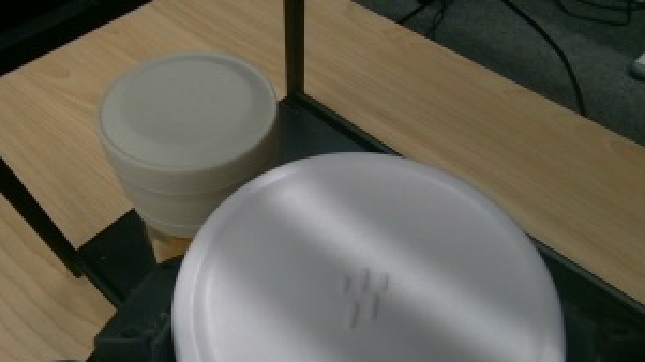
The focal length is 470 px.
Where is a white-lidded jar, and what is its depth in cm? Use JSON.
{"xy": [189, 112], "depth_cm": 14.2}
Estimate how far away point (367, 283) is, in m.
0.062
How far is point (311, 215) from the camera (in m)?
0.068
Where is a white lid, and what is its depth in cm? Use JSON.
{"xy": [369, 320], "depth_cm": 5.9}
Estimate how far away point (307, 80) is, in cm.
38.4
